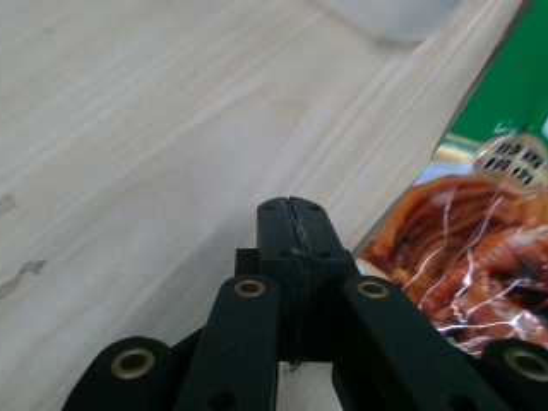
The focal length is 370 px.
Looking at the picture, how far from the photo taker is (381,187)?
0.14 meters

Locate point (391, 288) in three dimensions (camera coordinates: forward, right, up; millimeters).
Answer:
(73, 23, -16)

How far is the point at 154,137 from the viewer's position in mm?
140

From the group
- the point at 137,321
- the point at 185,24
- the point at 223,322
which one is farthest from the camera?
the point at 185,24

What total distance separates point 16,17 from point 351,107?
15.0 centimetres

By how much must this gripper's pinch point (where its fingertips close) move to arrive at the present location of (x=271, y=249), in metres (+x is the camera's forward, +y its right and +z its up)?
(-0.033, -0.004, -0.002)

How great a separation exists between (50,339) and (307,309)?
85 mm

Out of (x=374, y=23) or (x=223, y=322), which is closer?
(x=223, y=322)

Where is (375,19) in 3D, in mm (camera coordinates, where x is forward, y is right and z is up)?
(171, 46, 84)

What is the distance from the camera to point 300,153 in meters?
0.14

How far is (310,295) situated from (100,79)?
126mm

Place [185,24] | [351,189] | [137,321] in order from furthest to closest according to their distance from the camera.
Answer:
1. [185,24]
2. [351,189]
3. [137,321]

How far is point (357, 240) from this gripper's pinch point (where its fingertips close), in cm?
3.1

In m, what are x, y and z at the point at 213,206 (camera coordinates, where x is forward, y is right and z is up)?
(0.131, -0.022, 0.000)

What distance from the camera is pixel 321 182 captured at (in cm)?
13.9

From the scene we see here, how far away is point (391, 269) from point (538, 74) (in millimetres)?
114

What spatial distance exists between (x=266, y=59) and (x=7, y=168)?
11.0 centimetres

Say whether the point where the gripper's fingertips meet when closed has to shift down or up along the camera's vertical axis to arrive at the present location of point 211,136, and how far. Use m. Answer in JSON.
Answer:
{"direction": "up", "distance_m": 0.034}

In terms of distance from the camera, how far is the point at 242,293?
70 mm

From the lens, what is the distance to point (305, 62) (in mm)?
159

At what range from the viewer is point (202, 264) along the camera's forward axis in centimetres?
12.4

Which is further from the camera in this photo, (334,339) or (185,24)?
(185,24)

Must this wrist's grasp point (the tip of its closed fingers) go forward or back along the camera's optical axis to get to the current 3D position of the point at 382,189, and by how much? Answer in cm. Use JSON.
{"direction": "forward", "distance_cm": 2.6}

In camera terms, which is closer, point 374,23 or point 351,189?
point 351,189

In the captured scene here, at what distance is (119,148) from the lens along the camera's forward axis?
0.449 feet

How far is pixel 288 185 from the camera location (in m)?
0.14

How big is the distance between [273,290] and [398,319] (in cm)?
2.3
